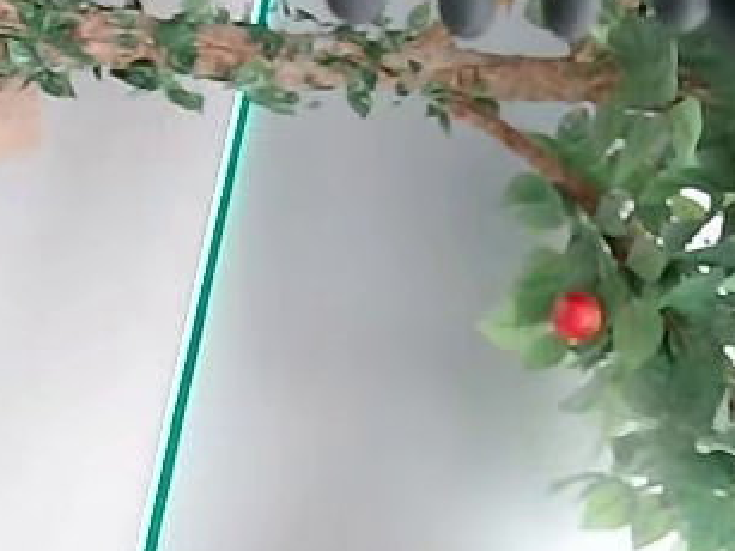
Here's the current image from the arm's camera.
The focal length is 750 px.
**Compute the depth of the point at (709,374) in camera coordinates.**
475 mm from the camera.

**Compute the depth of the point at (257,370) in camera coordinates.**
1005 mm from the camera.

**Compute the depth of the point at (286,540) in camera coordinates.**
943 mm from the camera.

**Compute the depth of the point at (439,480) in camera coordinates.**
937 mm from the camera.

